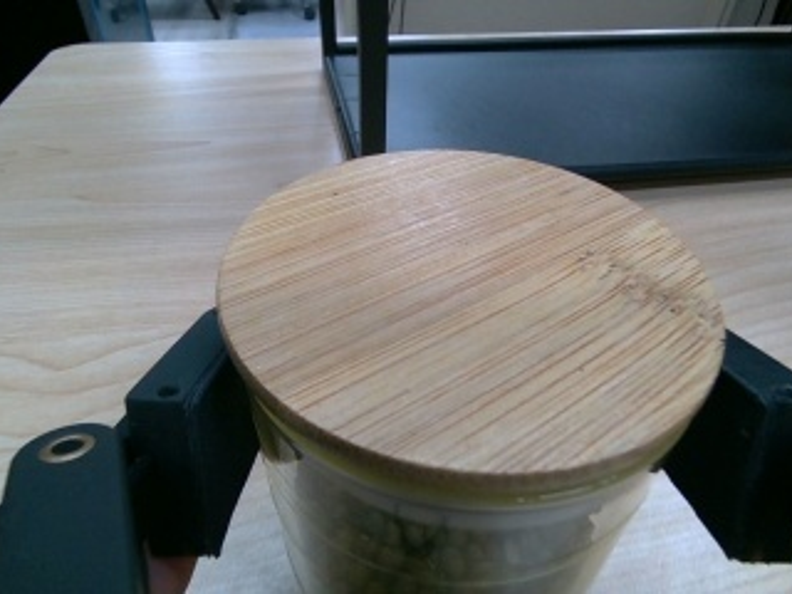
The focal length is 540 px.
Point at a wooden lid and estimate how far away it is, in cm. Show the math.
Location: (473, 318)
Edges: (222, 282), (718, 358)
Size in pixels = sqrt((718 - 222)^2 + (358 - 282)^2) = 502 px
True size: about 5.5 cm
Distance = focal length * true size / size in pixels = 540 * 5.5 / 502 = 5.9 cm
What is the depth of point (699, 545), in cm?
13.3
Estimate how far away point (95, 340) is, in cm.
17.9
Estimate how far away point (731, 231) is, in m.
0.241
